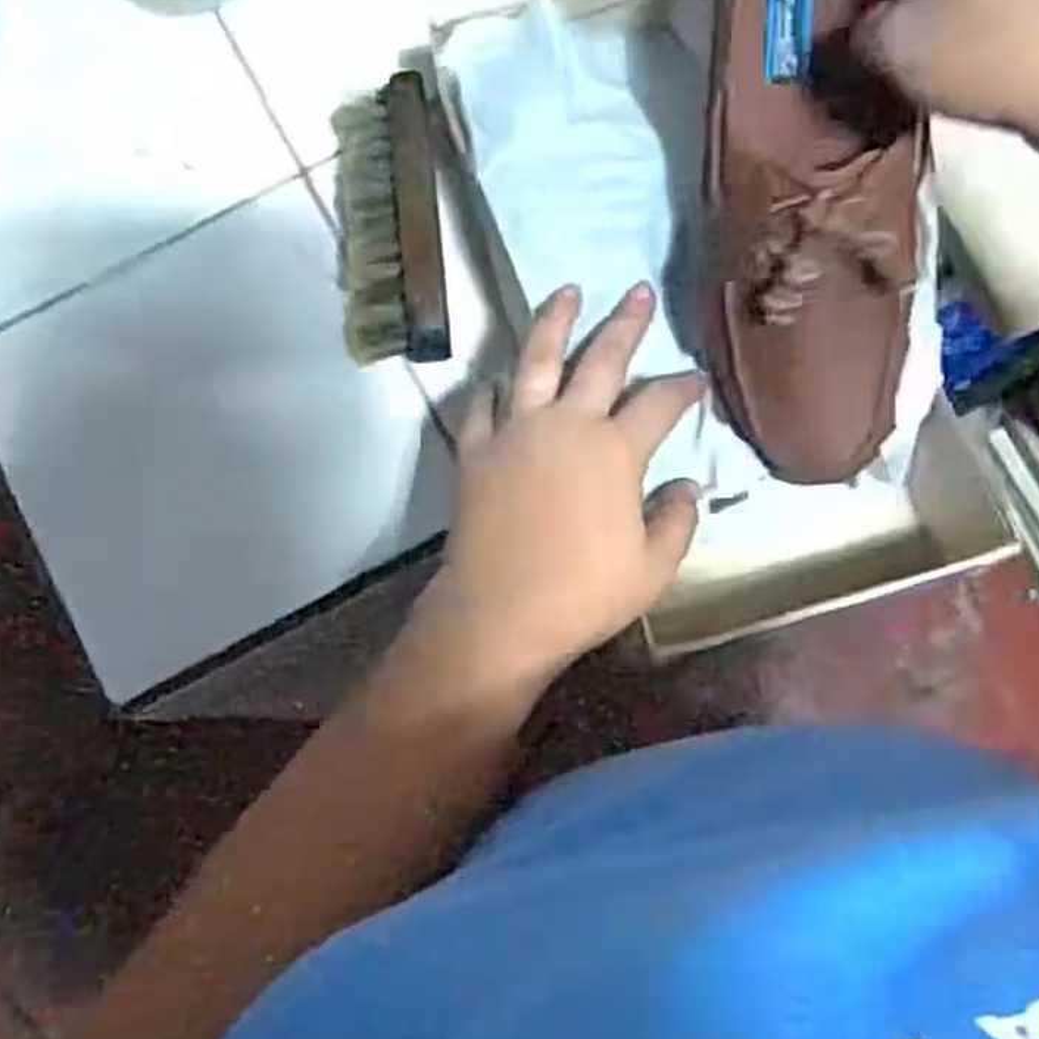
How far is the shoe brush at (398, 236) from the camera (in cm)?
54.6
